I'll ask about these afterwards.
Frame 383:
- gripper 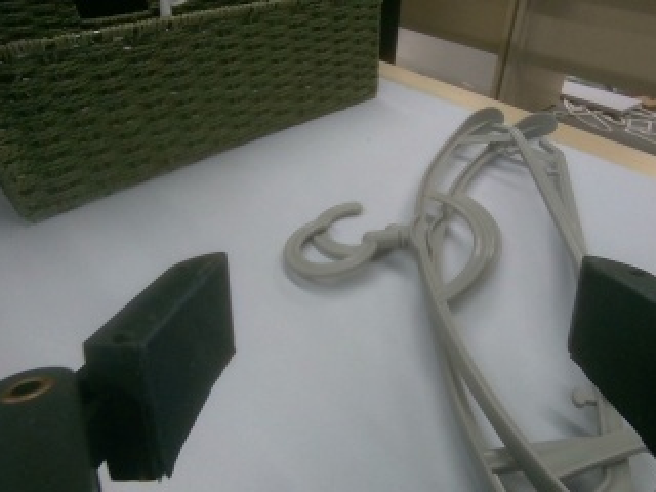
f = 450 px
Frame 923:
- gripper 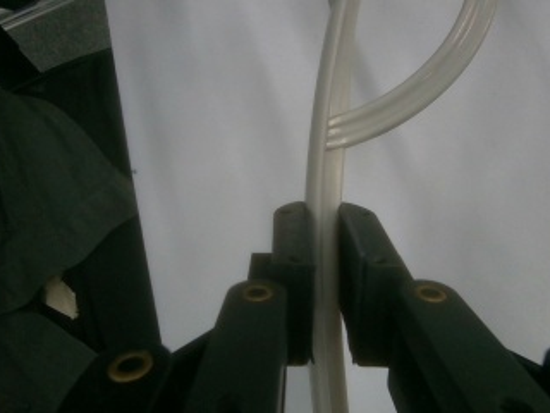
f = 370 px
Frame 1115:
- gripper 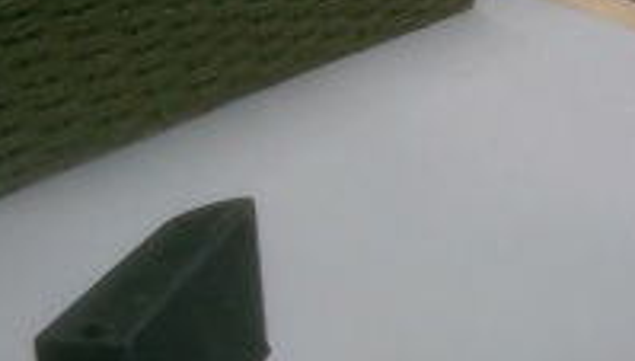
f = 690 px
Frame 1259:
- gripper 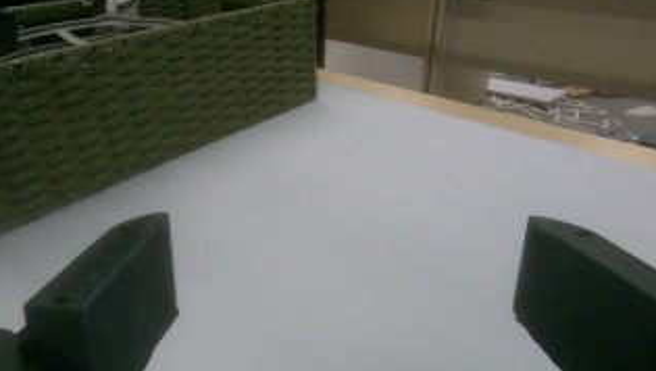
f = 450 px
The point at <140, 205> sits 0.363 m from the camera.
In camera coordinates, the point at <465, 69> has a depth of 2.104 m.
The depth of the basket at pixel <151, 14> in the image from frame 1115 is 0.387 m.
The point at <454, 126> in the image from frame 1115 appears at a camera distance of 0.394 m.
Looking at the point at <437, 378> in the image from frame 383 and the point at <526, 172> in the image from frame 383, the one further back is the point at <526, 172> in the image from frame 383.
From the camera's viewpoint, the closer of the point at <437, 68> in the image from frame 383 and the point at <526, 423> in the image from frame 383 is the point at <526, 423> in the image from frame 383.
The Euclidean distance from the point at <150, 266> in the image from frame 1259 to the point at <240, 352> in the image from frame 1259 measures 0.174 m.
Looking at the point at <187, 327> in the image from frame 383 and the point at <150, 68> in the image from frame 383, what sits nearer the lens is the point at <187, 327> in the image from frame 383.
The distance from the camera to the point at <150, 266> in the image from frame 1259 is 0.083 m.
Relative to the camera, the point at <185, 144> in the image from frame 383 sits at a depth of 0.398 m.
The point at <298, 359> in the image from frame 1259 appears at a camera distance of 0.236 m.
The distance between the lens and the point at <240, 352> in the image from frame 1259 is 0.239 m.
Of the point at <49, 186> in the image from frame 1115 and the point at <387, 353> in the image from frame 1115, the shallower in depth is the point at <387, 353> in the image from frame 1115.
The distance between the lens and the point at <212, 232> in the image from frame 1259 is 0.332 m.
